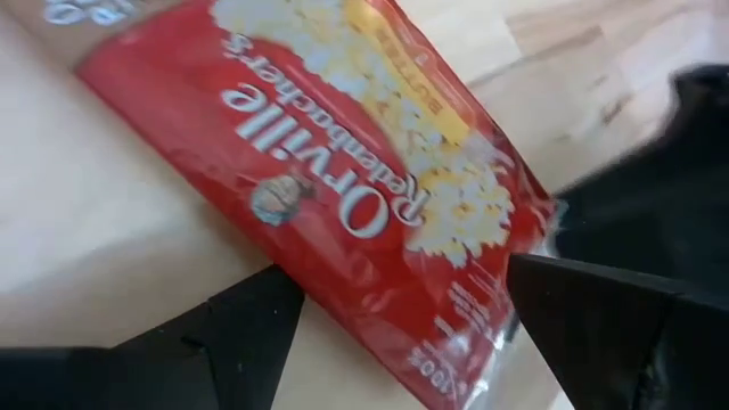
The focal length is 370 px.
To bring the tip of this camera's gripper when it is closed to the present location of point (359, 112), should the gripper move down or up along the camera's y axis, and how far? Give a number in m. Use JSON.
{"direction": "up", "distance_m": 0.048}

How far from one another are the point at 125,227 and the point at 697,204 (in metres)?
0.175

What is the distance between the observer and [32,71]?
88 millimetres

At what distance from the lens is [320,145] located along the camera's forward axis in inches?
4.15

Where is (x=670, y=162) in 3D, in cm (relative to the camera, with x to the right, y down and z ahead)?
(10.3, -1.6, 12.4)

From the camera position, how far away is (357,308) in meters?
0.102

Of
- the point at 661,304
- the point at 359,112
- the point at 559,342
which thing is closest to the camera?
the point at 661,304

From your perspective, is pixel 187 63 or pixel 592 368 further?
pixel 187 63

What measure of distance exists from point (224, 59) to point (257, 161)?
2.9cm

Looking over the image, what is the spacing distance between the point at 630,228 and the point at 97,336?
0.168 metres

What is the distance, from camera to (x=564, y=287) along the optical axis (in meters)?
0.079

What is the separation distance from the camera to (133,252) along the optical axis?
92 mm

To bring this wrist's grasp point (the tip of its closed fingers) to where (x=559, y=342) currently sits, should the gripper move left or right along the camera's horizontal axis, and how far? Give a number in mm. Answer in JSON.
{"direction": "right", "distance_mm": 33}

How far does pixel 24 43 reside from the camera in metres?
0.088

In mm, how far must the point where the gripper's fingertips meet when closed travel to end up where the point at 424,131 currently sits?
45

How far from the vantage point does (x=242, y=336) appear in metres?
0.071

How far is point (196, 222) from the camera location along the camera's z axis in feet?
0.343

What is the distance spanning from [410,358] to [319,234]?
0.139 feet

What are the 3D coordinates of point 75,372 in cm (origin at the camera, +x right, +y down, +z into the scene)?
(-2.9, 1.6, 3.6)

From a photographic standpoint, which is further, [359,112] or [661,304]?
[359,112]

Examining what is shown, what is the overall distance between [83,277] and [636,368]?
0.380ft

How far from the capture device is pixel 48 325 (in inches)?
3.24

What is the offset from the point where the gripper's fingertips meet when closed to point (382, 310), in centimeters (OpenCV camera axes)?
(-0.6, 1.0, -0.6)

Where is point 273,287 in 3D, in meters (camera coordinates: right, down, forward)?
(-0.022, 0.019, 0.087)

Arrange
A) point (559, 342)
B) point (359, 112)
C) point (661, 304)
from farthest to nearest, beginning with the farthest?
point (359, 112) → point (559, 342) → point (661, 304)

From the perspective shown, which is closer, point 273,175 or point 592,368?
point 592,368

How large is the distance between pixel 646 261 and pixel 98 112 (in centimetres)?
18.1
